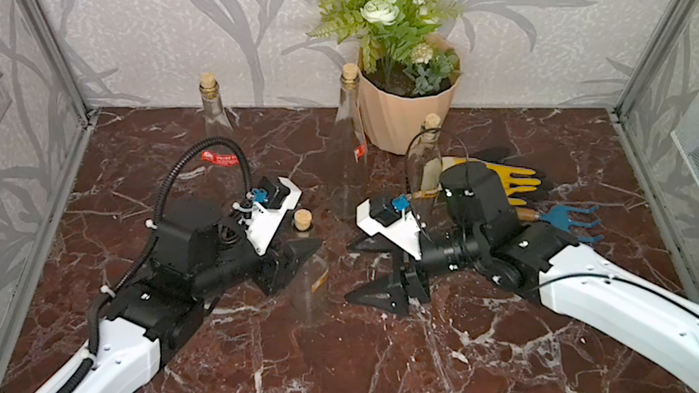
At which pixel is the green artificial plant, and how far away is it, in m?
(396, 18), 0.964 m
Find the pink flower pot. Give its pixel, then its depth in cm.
(392, 122), 105.7 cm
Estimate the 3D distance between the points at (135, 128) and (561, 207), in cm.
87.6
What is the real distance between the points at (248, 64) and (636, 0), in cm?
76.5
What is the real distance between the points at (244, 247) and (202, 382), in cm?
30.6
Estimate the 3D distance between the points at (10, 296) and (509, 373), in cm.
85.6
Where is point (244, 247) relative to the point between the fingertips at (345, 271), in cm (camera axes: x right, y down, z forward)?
-12.4, -4.1, -5.9
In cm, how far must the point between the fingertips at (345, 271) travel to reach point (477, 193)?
21.4
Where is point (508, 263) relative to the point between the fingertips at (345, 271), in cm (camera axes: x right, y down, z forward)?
17.0, -3.7, -13.9
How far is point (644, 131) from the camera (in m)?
1.22
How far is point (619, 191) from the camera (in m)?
1.09
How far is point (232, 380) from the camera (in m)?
0.87
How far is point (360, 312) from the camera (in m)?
0.94
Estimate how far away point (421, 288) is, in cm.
67.7
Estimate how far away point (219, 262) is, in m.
0.66
